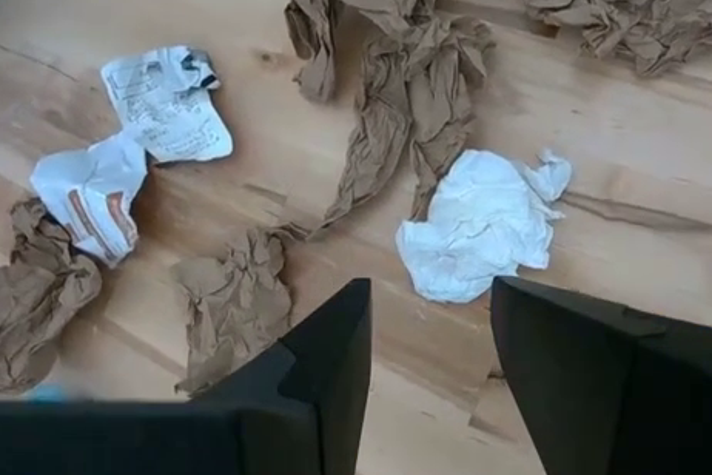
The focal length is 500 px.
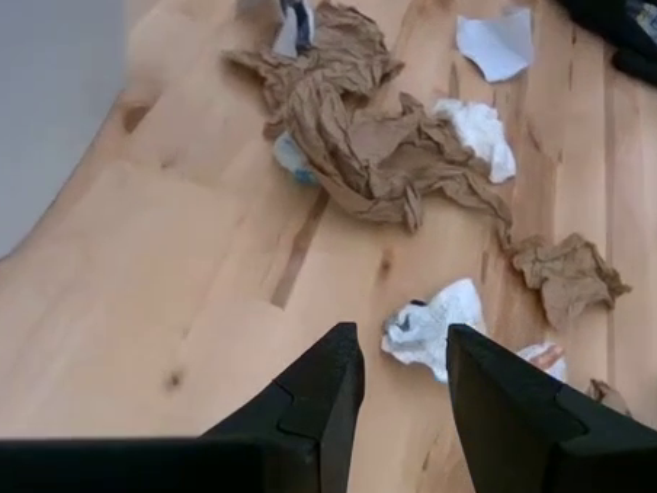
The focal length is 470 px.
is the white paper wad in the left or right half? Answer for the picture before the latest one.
left
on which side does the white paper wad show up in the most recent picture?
right
